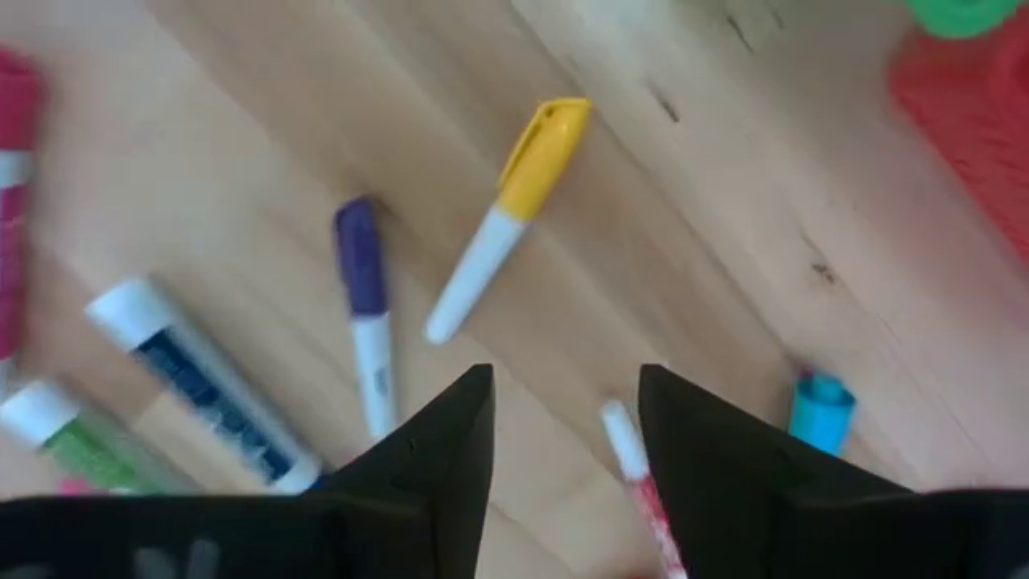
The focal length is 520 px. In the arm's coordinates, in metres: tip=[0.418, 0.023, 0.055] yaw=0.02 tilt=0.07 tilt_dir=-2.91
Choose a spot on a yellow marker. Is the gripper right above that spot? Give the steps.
Yellow marker: pixel (510, 214)
Going straight down, the gripper lands at: (562, 275)
Error right in the picture ≈ -0.016 m
Error up in the picture ≈ 0.022 m
Picture right, in the arm's axes = (cos(yaw), sin(yaw)) = (cos(0.02), sin(0.02)) = (1.000, 0.020)
Picture up, in the arm's axes = (-sin(yaw), cos(yaw)) = (-0.020, 1.000)
Move = error right · picture right + error up · picture up = -0.016 · (1.000, 0.020) + 0.022 · (-0.020, 1.000) = (-0.016, 0.022) m
Target = tip + move = (0.418, 0.023) + (-0.016, 0.022) = (0.402, 0.045) m
Distance to move = √((-0.016)² + 0.022²) = 0.027 m
Lined up (within 0.02 m)? 0.027 ≥ 0.02, so no
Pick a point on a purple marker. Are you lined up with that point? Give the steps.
Purple marker: pixel (365, 296)
Going straight down, the gripper lands at: (562, 275)
Error right in the picture ≈ -0.062 m
Error up in the picture ≈ -0.004 m
Picture right, in the arm's axes = (cos(yaw), sin(yaw)) = (cos(0.02), sin(0.02)) = (1.000, 0.020)
Picture up, in the arm's axes = (-sin(yaw), cos(yaw)) = (-0.020, 1.000)
Move = error right · picture right + error up · picture up = -0.062 · (1.000, 0.020) + (-0.004) · (-0.020, 1.000) = (-0.062, -0.005) m
Target = tip + move = (0.418, 0.023) + (-0.062, -0.005) = (0.356, 0.018) m
Distance to move = √((-0.062)² + (-0.005)²) = 0.062 m
Lined up (within 0.02 m)? 0.062 ≥ 0.02, so no
